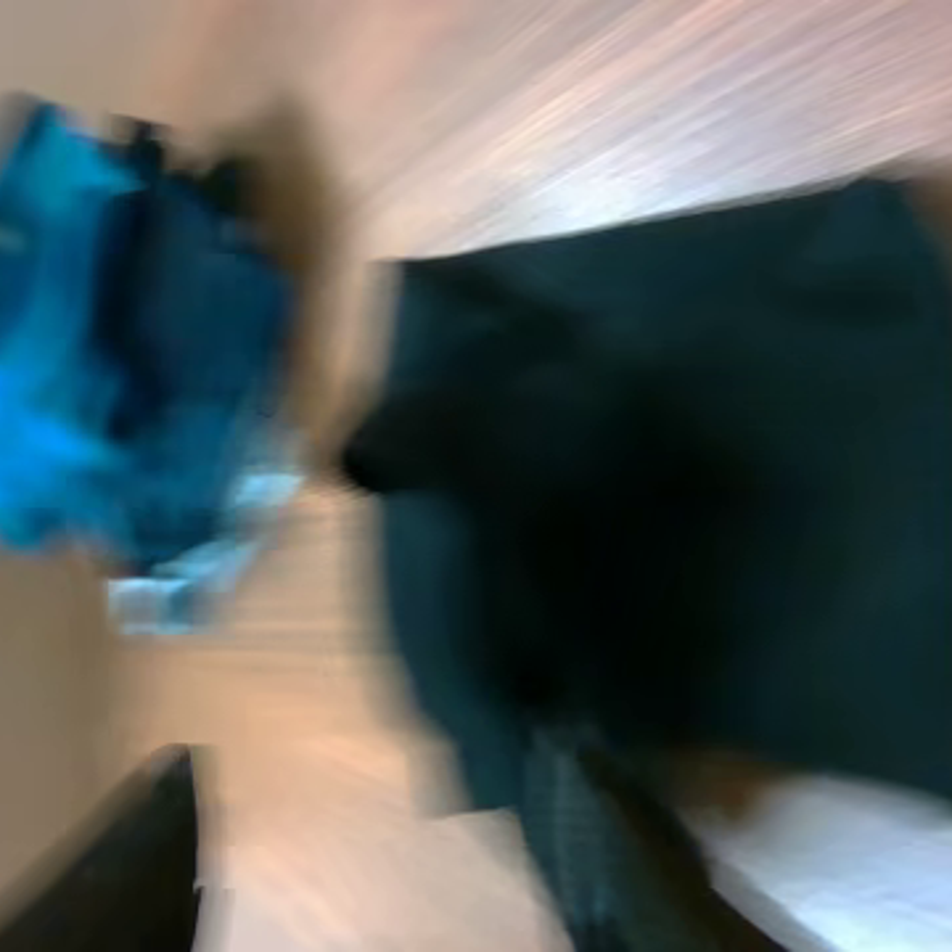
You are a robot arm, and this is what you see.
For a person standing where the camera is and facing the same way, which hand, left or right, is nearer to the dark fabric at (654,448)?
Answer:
right
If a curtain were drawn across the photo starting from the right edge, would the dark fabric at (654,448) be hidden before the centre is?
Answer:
yes
